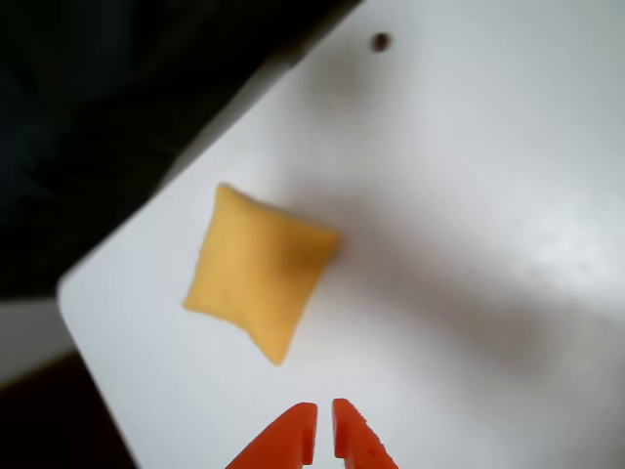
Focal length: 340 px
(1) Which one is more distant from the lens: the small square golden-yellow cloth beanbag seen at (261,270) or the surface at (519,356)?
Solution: the small square golden-yellow cloth beanbag seen at (261,270)
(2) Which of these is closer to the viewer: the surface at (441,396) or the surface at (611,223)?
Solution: the surface at (611,223)
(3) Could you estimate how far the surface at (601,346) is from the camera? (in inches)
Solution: 6.0 inches
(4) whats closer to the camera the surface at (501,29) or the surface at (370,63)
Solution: the surface at (501,29)
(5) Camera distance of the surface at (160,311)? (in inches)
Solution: 10.0 inches
